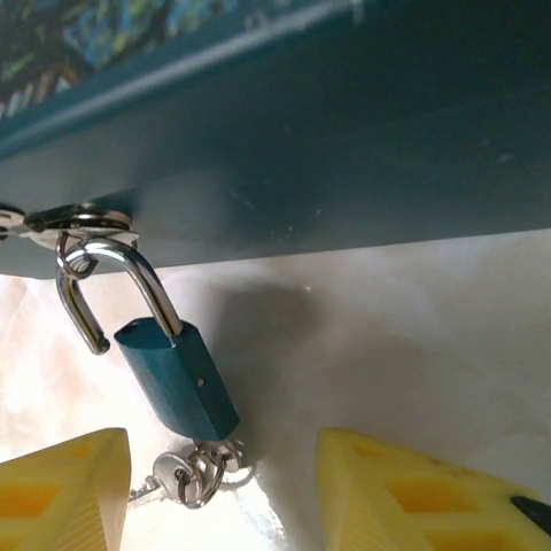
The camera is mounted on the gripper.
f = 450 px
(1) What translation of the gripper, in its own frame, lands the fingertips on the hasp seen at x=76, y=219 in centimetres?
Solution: Shift 2.5 centimetres to the left, 4.9 centimetres up and 0.4 centimetres forward.
